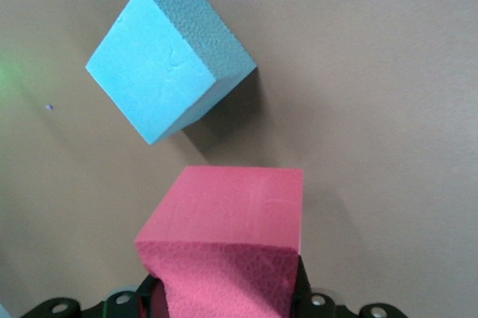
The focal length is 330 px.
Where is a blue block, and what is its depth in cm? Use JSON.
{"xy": [169, 59], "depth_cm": 16.2}
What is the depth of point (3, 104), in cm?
30.9
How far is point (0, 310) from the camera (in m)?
0.475
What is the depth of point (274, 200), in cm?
13.9
